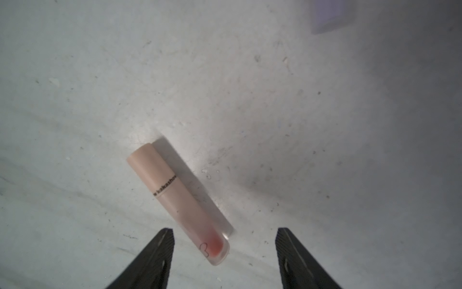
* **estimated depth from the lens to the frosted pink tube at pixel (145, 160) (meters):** 0.108
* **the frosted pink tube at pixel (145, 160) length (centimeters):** 9.5
